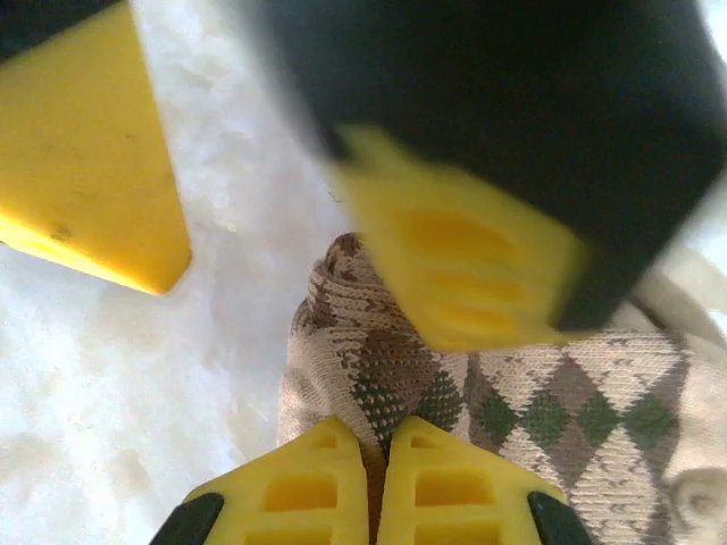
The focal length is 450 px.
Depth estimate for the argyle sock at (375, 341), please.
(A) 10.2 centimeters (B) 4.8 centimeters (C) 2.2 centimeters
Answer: (A) 10.2 centimeters
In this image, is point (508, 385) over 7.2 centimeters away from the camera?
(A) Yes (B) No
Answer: (A) Yes
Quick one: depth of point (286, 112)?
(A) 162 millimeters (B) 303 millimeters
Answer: (A) 162 millimeters
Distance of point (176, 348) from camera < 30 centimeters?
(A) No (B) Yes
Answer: (B) Yes
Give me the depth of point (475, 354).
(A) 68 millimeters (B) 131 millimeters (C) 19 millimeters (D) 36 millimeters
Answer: (B) 131 millimeters
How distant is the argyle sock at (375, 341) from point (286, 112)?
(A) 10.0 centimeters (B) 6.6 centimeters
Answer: (A) 10.0 centimeters
